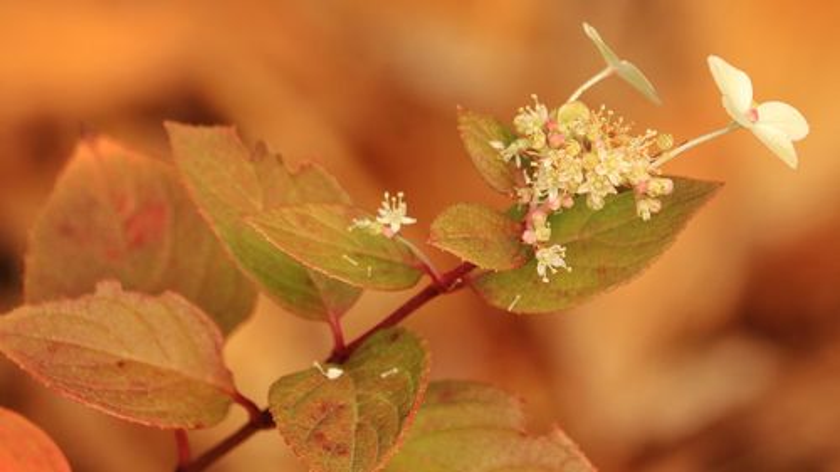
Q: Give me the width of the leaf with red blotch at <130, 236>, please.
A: Around 3.4 cm.
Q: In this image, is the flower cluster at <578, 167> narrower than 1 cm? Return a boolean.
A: False
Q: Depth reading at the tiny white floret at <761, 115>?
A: Around 34.5 cm.
